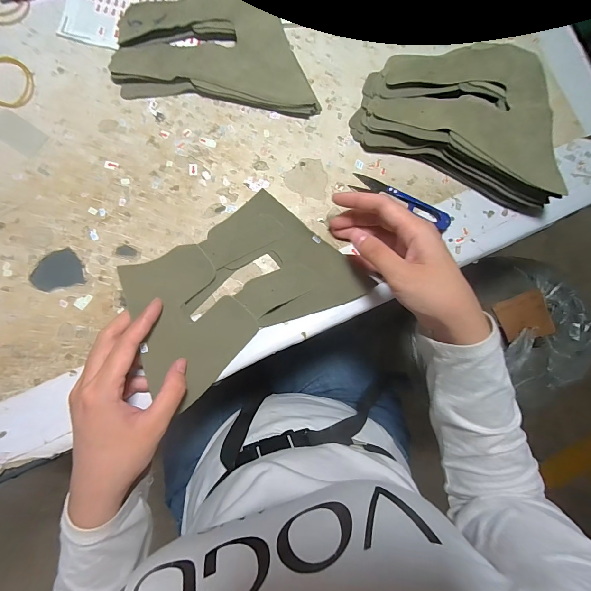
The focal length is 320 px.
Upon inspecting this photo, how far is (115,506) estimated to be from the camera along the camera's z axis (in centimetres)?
22.6

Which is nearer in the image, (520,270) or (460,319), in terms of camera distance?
(460,319)

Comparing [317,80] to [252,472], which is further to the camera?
[317,80]

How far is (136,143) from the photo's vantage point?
0.987 ft

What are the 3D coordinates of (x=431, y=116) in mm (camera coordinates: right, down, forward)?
(128, -168, 300)

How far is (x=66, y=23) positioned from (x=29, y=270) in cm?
23.7

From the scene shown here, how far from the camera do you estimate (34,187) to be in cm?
28.5

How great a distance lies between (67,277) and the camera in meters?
0.280

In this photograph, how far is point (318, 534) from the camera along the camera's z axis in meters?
0.180

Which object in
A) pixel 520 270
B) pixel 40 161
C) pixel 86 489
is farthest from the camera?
pixel 520 270

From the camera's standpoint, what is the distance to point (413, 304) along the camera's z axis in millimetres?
239

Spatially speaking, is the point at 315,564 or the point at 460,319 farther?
the point at 460,319

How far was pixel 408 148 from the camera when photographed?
31.2 cm

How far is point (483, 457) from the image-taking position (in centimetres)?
27.7

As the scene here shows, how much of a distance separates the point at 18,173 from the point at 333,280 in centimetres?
29.8

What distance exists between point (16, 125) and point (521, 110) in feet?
1.508

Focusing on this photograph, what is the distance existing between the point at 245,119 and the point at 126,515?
35.8cm

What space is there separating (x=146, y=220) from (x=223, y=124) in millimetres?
120

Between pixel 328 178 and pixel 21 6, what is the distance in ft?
1.085

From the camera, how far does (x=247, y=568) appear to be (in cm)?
17.5

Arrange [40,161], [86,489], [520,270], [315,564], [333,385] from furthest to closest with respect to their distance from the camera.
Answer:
[520,270]
[333,385]
[40,161]
[86,489]
[315,564]

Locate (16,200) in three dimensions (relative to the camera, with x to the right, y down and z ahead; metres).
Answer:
(-0.246, -0.083, 0.282)

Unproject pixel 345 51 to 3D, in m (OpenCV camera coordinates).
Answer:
(0.052, -0.253, 0.332)
